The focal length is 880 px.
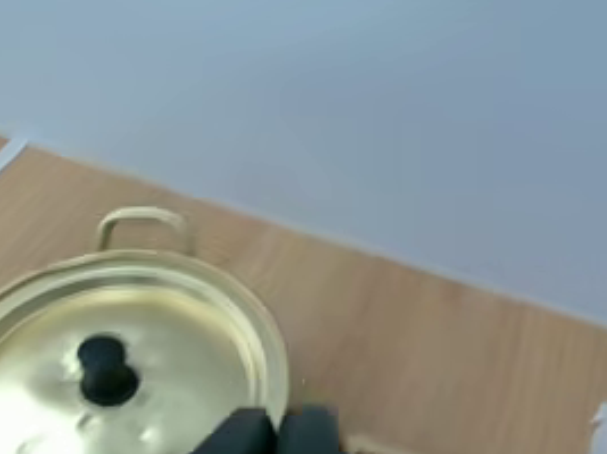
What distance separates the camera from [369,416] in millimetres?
483

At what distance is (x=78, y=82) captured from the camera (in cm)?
61.9

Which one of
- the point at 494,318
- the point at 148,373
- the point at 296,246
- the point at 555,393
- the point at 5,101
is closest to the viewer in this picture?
the point at 148,373

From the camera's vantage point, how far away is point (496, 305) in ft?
1.760

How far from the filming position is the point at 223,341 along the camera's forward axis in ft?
1.421

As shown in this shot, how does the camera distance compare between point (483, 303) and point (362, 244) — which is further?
point (362, 244)

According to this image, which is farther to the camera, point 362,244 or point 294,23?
point 362,244

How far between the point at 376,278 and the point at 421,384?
0.082m

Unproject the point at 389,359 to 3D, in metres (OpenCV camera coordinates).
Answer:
(0.051, 0.077, 0.509)

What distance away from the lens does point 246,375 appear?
420mm

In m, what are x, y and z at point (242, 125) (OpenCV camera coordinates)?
(-0.039, -0.066, 0.576)

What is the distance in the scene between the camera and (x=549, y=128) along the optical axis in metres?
0.469

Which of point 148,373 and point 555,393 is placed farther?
point 555,393

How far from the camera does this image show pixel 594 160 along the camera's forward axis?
0.470m

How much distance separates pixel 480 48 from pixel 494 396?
0.635ft

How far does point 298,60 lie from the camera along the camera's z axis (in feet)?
1.693

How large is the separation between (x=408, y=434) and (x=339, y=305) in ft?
0.317

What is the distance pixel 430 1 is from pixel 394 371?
20.7cm

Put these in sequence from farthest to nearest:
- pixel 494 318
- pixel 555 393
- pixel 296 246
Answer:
1. pixel 296 246
2. pixel 494 318
3. pixel 555 393

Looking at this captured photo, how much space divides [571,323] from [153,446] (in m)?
0.267

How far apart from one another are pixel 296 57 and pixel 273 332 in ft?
0.556

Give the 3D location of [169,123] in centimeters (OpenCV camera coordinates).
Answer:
(-9.0, -7.0, 60.6)

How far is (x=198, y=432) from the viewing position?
0.397m
